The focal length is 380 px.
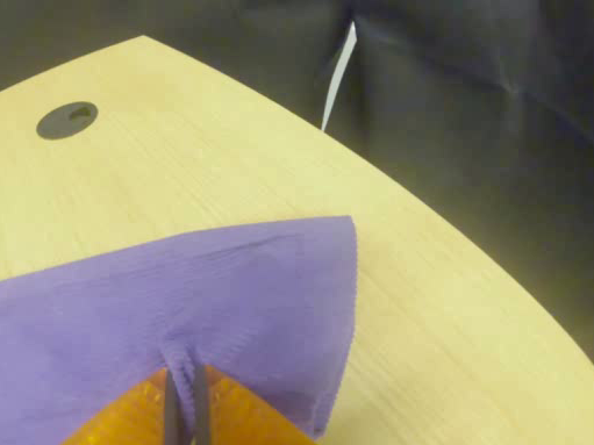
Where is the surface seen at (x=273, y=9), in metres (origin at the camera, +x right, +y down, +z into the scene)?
(-0.009, -0.317, 0.423)

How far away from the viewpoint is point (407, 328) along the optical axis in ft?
0.547

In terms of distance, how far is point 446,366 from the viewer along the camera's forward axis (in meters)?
0.155

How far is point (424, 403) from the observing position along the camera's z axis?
14.3 centimetres

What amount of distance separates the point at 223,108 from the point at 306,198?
0.113 meters

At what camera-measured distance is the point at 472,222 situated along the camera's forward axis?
19.00 inches

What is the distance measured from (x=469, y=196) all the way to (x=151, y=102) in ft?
1.336

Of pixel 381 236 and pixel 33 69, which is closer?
pixel 381 236

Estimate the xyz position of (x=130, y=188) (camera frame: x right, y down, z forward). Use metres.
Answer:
(-0.099, -0.023, 0.207)

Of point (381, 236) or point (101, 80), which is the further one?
point (101, 80)

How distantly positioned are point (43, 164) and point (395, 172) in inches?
17.06

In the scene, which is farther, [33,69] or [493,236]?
[493,236]

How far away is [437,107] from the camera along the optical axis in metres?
0.428

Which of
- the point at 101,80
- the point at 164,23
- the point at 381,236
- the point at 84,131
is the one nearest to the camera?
the point at 381,236

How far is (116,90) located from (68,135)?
74 millimetres

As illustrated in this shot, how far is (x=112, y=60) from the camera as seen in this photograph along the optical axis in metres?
0.317

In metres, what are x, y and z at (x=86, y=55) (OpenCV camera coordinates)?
(-0.220, -0.218, 0.329)

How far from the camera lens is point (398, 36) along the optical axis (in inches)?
15.88

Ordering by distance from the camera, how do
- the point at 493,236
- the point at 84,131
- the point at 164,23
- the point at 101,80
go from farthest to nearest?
the point at 493,236
the point at 164,23
the point at 101,80
the point at 84,131

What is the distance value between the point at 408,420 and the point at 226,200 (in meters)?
0.160

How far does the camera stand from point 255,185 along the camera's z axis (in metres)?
0.216

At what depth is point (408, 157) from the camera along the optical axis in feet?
1.603

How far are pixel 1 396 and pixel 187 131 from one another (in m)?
0.218
